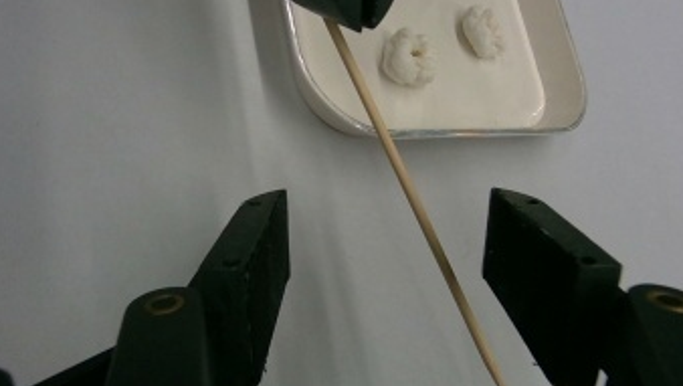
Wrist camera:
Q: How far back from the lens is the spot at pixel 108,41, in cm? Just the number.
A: 12.6
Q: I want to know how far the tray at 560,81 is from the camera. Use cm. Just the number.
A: 21.1
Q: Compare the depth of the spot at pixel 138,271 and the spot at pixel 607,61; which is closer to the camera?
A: spot at pixel 138,271
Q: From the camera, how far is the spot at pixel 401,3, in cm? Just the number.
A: 18.3
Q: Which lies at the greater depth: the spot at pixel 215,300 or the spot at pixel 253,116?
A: spot at pixel 253,116
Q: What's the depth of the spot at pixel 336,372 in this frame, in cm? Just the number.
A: 13.2
